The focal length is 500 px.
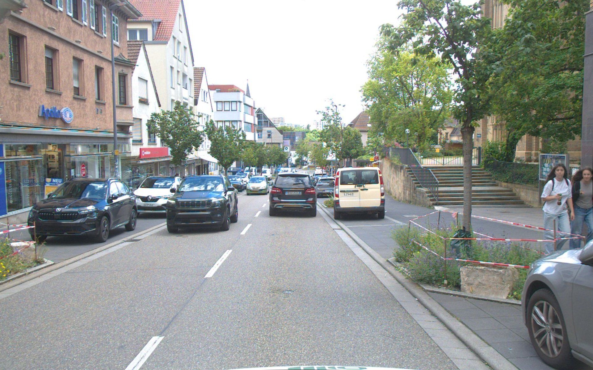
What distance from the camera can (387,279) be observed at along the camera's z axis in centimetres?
790

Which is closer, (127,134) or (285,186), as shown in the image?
(285,186)

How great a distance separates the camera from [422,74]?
155 ft

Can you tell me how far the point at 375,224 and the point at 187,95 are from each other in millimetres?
38714

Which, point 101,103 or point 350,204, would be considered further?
point 101,103

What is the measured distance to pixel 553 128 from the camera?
1926 centimetres

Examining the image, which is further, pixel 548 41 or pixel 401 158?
pixel 401 158

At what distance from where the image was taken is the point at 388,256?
993cm

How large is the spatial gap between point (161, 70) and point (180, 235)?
31.3m

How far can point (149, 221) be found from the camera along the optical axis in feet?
59.1

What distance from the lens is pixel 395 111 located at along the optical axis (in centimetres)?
4972

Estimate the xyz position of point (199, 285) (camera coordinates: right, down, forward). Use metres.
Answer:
(-1.49, 1.45, 7.33)

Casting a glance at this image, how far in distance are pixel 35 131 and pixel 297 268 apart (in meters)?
13.0

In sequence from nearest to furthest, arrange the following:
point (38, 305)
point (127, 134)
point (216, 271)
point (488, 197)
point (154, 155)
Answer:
1. point (38, 305)
2. point (216, 271)
3. point (488, 197)
4. point (127, 134)
5. point (154, 155)

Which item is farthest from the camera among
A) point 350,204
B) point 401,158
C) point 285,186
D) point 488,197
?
point 401,158

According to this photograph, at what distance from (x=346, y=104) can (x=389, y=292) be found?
1977cm

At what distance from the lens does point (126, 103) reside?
27.3m

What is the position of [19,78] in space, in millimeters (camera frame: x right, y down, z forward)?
(-9784, -3446, 17317)

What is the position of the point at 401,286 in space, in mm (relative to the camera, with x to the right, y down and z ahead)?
(1484, 1476, 7365)

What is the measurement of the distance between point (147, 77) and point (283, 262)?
3090 centimetres

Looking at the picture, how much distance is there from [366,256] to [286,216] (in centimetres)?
955

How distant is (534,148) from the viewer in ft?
99.4

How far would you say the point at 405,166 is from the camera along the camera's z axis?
27.7 meters
